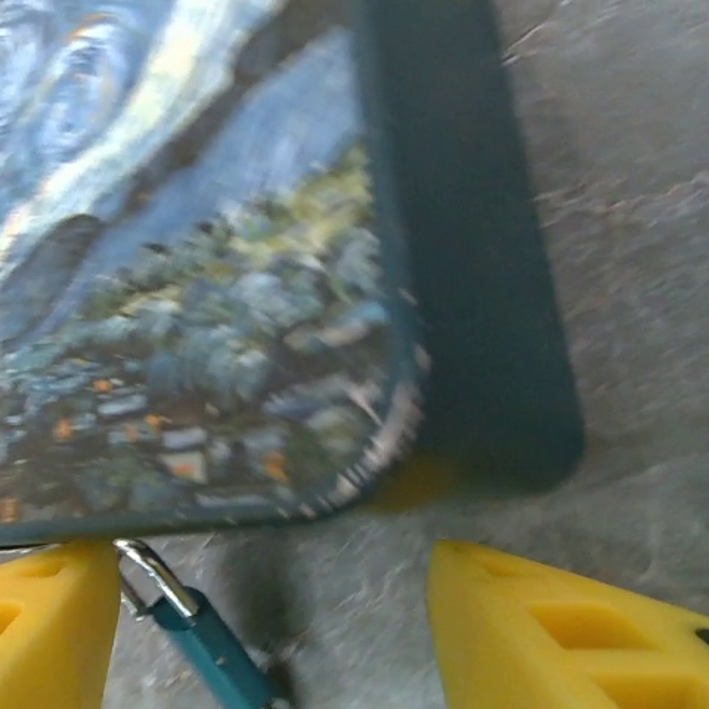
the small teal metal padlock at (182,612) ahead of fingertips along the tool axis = 16 millimeters
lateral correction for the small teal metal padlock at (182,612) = Left
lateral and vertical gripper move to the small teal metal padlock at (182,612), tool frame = Left 19 millimeters, then down 30 millimeters
